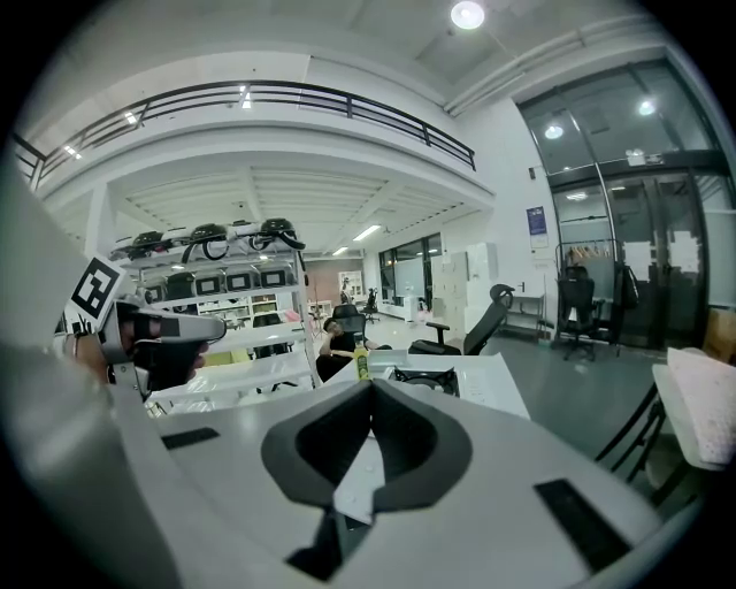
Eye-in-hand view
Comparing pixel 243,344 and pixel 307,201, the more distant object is pixel 307,201.
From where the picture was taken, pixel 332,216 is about 349 centimetres away.
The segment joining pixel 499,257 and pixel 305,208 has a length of 370 centimetres.
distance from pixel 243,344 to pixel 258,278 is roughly 60 centimetres
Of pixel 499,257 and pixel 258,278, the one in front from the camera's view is pixel 258,278.
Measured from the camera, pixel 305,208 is 292 centimetres away.
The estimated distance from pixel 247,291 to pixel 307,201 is 215 centimetres.
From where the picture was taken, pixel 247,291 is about 122 centimetres away.
